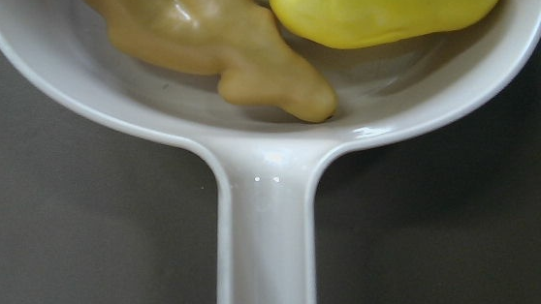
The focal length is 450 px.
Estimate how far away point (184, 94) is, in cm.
20.2
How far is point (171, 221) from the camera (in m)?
0.214
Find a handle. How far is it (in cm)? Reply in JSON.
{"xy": [266, 182], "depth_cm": 13.9}
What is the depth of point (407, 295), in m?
0.210
